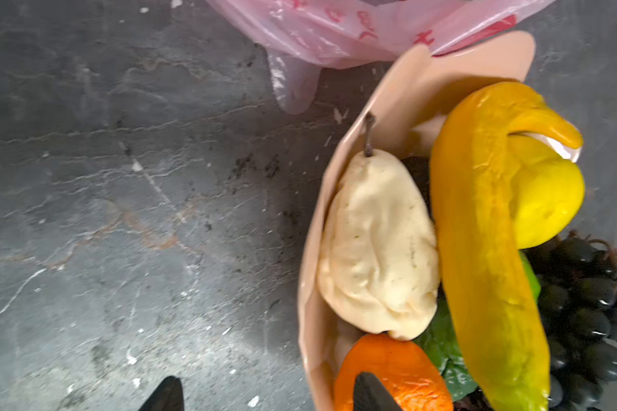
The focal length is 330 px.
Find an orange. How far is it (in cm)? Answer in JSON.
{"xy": [384, 356], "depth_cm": 15.2}
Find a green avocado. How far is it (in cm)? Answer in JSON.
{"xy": [439, 344], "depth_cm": 17.2}
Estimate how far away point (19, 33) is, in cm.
13.3
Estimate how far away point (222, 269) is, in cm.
18.8
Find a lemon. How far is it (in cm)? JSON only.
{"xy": [547, 184], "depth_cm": 18.4}
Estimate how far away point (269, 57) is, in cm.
18.6
